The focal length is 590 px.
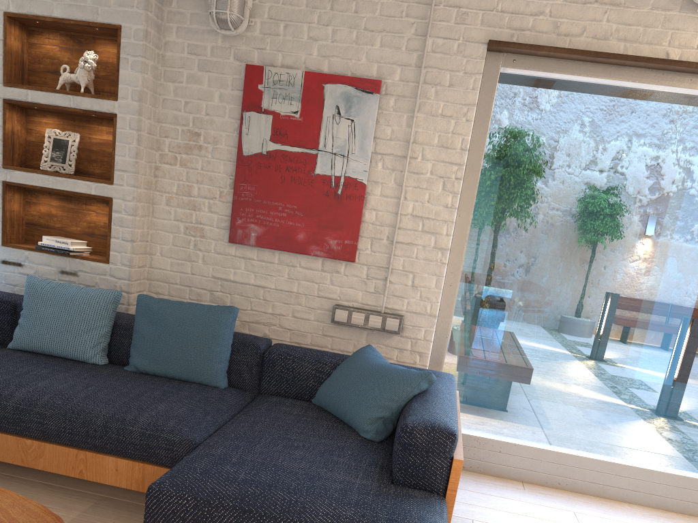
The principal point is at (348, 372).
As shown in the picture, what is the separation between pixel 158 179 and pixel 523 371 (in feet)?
7.84

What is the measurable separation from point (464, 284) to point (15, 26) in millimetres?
2872

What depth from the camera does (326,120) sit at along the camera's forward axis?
3193 mm

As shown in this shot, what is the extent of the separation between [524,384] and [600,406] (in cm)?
45

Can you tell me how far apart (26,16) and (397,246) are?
2.34 metres

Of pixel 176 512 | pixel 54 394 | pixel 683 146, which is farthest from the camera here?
pixel 683 146

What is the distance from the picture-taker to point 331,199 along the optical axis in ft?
10.7

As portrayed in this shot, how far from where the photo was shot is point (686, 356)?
3277 mm

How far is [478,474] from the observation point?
3.53 metres

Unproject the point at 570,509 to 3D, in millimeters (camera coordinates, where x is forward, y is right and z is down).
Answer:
(3227, 1205, 748)

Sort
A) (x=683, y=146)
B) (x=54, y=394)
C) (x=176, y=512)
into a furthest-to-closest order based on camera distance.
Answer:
(x=683, y=146) → (x=54, y=394) → (x=176, y=512)

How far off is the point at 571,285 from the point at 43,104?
3.08m

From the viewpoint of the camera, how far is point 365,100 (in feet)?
10.3

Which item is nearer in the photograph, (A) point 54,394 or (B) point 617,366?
(A) point 54,394

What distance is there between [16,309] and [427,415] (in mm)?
2434

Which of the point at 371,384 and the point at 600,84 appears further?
the point at 600,84

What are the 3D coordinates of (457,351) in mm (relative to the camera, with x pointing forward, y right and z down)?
(3474, 632, -120)

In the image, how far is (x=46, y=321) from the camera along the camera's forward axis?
3055mm

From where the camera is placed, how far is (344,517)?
1.93 m

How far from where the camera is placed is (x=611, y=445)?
136 inches

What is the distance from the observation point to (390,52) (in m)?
3.10

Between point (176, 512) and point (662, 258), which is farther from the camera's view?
point (662, 258)

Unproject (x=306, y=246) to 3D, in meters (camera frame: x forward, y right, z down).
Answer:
(3.35, -0.24, -0.71)
